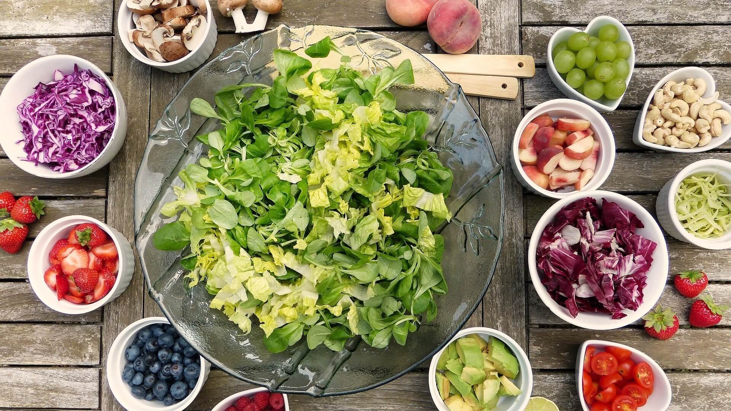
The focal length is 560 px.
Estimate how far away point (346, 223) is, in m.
0.437
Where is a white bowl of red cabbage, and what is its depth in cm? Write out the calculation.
Pixel: (598, 260)
Edges: (541, 217), (653, 303)
Apparent size = √((653 − 541)² + (303 − 217)²) = 141 px
Actual size ≈ 12.8 cm
Depth = focal length × actual size / apparent size = 560 × 12.8 / 141 = 50.8 cm
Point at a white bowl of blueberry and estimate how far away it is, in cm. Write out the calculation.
Pixel: (154, 367)
Edges: (112, 345), (200, 391)
Apparent size = √((200 − 112)² + (391 − 345)²) = 99 px
Actual size ≈ 9.7 cm
Depth = focal length × actual size / apparent size = 560 × 9.7 / 99 = 54.9 cm
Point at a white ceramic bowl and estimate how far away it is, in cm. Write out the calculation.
Pixel: (652, 274)
Edges: (528, 258), (667, 268)
Apparent size = √((667 − 528)² + (268 − 258)²) = 139 px
Actual size ≈ 12.7 cm
Depth = focal length × actual size / apparent size = 560 × 12.7 / 139 = 51.2 cm
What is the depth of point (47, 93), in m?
0.563
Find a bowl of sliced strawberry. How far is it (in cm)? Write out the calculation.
Pixel: (80, 265)
Edges: (27, 273), (133, 255)
Apparent size = √((133 − 27)² + (273 − 255)²) = 108 px
Actual size ≈ 10.5 cm
Depth = focal length × actual size / apparent size = 560 × 10.5 / 108 = 54.4 cm
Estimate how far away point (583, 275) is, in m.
0.506
